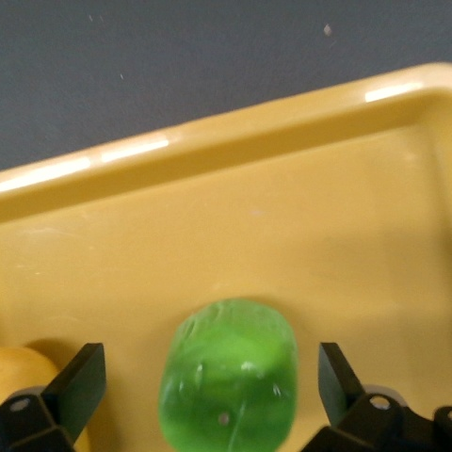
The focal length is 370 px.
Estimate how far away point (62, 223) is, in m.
0.224
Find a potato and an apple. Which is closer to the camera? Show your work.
Potato: pixel (0, 372), depth ≈ 18.6 cm
Apple: pixel (228, 381), depth ≈ 15.2 cm
Depths: 15.2 < 18.6
Answer: apple
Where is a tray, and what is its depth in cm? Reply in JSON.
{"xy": [208, 140], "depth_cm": 18.6}
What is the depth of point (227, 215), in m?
0.214
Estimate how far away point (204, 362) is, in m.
0.156
